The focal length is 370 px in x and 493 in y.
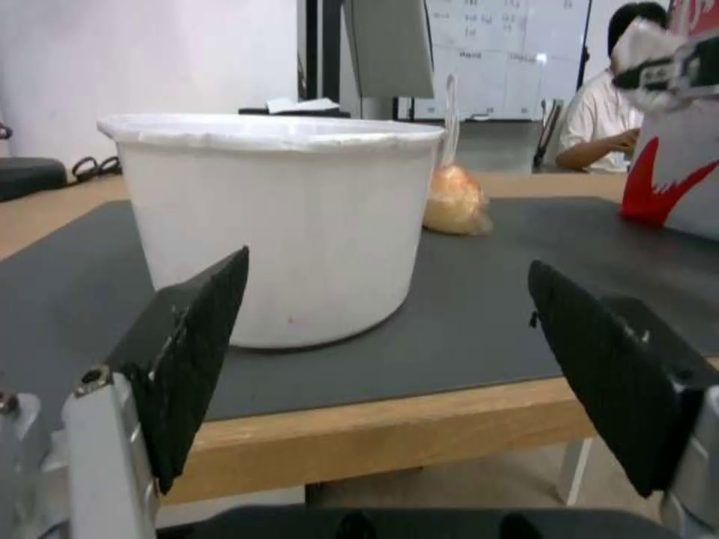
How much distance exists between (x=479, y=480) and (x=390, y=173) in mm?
1190

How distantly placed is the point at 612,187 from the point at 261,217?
2.656 feet

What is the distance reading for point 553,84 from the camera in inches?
118.82

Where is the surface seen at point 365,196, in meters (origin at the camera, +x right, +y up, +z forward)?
(0.004, 0.033, 0.213)

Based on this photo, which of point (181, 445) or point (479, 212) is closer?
point (181, 445)

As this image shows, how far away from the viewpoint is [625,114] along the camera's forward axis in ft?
6.347

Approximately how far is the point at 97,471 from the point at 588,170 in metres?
2.237

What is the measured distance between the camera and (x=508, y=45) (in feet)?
9.322

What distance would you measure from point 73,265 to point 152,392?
31.8 centimetres

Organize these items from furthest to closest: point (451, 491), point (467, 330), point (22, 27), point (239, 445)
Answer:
point (451, 491)
point (22, 27)
point (467, 330)
point (239, 445)

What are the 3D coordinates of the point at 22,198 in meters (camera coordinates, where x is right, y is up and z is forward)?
(-0.472, 0.076, 0.503)

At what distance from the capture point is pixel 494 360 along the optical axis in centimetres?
24.0

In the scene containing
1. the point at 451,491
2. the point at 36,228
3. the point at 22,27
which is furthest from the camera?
the point at 451,491

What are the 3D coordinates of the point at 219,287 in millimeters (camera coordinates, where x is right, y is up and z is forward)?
(-41, -4, 108)

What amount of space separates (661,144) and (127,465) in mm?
595

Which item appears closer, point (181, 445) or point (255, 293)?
point (181, 445)

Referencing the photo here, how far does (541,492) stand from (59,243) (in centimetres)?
132.0

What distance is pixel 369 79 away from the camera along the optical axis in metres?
1.947

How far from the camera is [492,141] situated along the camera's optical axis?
3.190 metres

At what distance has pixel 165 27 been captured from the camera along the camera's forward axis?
69.2 centimetres

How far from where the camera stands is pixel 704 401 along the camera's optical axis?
0.072 m

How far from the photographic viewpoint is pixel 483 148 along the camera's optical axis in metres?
3.191

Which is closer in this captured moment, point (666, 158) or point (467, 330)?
point (467, 330)
